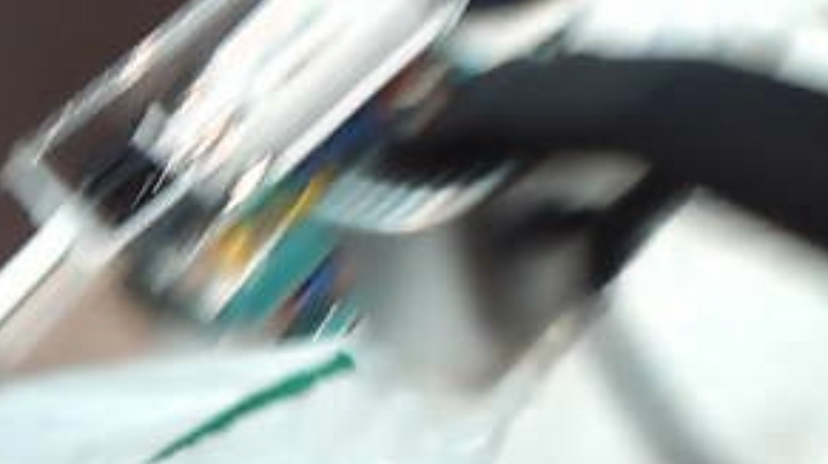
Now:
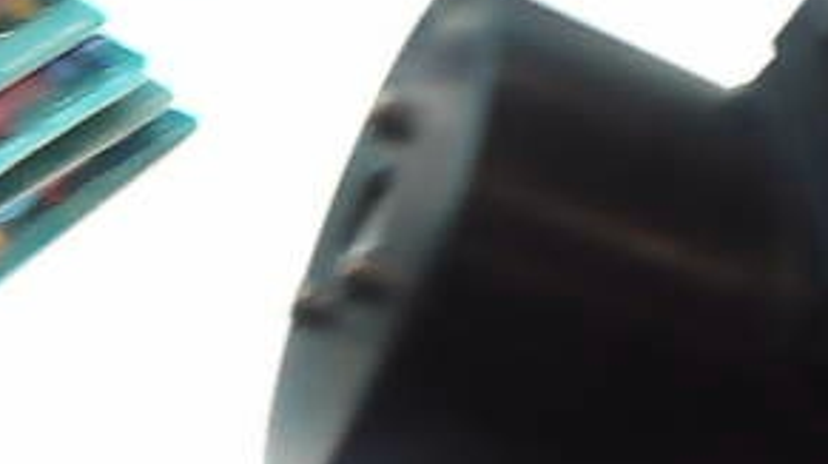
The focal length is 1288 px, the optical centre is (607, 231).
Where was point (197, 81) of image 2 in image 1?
hidden
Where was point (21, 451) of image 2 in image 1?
out of view
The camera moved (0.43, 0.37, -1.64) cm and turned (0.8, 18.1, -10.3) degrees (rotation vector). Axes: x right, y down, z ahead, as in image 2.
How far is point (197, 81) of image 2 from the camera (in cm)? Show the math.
Match in image 1: hidden, so can't triangulate
Estimated depth ≈ 49.0 cm
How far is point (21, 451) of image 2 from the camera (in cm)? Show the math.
Match in image 1: out of view, so can't triangulate
Estimated depth ≈ 37.6 cm
